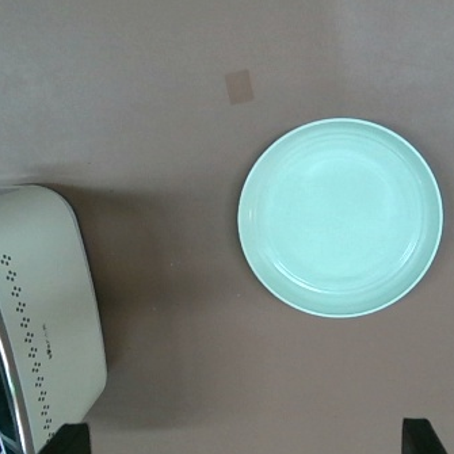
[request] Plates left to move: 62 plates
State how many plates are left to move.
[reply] There are 62 plates left to move.
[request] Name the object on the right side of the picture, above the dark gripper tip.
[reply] It is a round, pale mint-green plate.
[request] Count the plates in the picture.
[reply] One plate
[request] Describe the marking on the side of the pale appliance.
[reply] It has a long band of small dark dots or holes.
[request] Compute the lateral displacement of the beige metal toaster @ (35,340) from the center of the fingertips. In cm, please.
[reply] left: 19.3
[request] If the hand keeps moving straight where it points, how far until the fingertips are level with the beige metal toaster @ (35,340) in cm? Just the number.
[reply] 26.1
